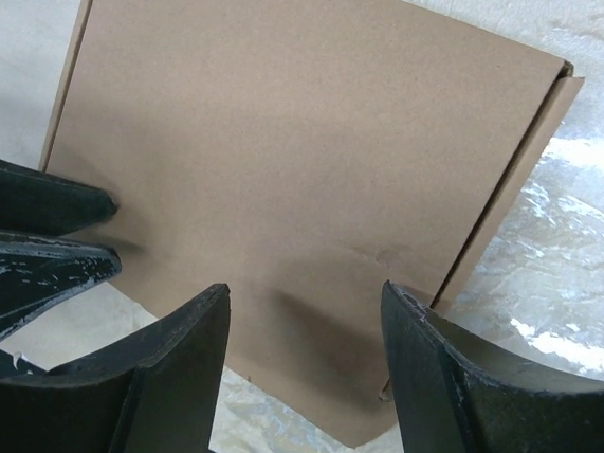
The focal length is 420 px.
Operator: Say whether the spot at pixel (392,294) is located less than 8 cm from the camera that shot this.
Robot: No
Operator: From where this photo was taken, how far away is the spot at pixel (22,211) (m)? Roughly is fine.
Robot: Approximately 0.17 m
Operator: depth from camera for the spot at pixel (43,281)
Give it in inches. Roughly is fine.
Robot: Approximately 6 in
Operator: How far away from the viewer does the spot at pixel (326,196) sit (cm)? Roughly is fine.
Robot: Approximately 16 cm
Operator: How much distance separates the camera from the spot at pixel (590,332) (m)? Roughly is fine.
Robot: Approximately 0.16 m
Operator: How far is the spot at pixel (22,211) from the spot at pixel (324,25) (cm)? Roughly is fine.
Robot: Approximately 14 cm
